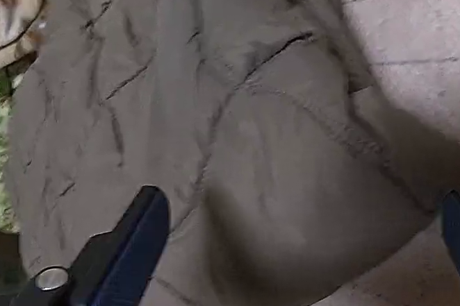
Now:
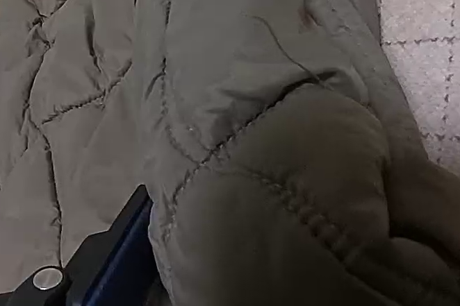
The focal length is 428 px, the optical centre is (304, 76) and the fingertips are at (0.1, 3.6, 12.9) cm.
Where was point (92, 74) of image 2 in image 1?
[133, 55]
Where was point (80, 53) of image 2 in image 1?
[123, 42]
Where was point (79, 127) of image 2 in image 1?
[133, 95]
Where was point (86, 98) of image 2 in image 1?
[134, 73]
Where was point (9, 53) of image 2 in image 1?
[71, 52]
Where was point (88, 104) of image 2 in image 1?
[137, 77]
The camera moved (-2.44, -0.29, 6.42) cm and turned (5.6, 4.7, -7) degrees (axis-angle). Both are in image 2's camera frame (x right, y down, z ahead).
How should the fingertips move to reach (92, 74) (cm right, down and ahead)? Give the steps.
Match in image 1: (133, 55)
Lens distortion: too large to triangulate
Estimated depth ~ 14.7 cm
Right of the camera ~ -8.0 cm
Down from the camera ~ -0.1 cm
From the fingertips = (right, down, depth) - fingertips = (-8.0, -0.1, 14.7) - (0.1, 3.6, 12.9) = (-8.1, -3.7, 1.8) cm
Would the fingertips close on that exact spot? no
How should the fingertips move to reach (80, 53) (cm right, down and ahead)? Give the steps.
Match in image 1: (123, 42)
Lens distortion: too large to triangulate
Estimated depth ~ 15.3 cm
Right of the camera ~ -8.9 cm
Down from the camera ~ -0.9 cm
From the fingertips = (right, down, depth) - fingertips = (-8.9, -0.9, 15.3) - (0.1, 3.6, 12.9) = (-9.0, -4.5, 2.4) cm
Would the fingertips close on that exact spot? no
